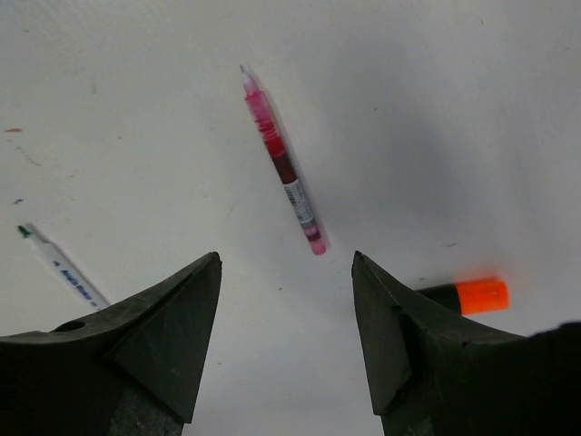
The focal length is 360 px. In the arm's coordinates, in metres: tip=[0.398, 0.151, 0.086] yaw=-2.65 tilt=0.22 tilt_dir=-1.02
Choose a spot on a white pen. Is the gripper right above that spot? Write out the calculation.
White pen: pixel (51, 254)
Going straight down, the gripper lands at: (290, 176)
Error right in the image ≈ -0.176 m
Error up in the image ≈ -0.071 m
Image right, in the arm's axes = (cos(yaw), sin(yaw)) = (cos(-2.65), sin(-2.65)) = (-0.882, -0.472)
Image up, in the arm's axes = (-sin(yaw), cos(yaw)) = (0.472, -0.882)
Move = error right · image right + error up · image up = -0.176 · (-0.882, -0.472) + (-0.071) · (0.472, -0.882) = (0.122, 0.146) m
New position = tip + move = (0.398, 0.151) + (0.122, 0.146) = (0.520, 0.297) m
Length of the move = √(0.122² + 0.146²) = 0.190 m
Lined up (within 0.02 m)? 0.190 ≥ 0.02, so no
